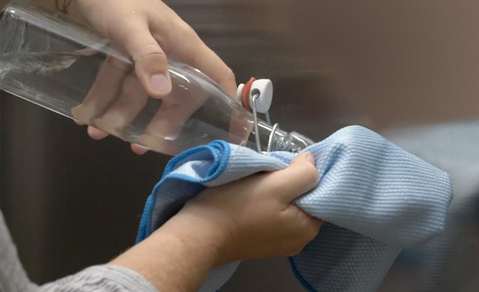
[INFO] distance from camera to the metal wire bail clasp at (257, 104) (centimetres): 55
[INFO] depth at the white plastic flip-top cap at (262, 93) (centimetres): 55
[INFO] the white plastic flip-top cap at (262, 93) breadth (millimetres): 25
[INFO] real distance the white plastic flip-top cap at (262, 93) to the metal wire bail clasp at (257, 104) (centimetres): 1
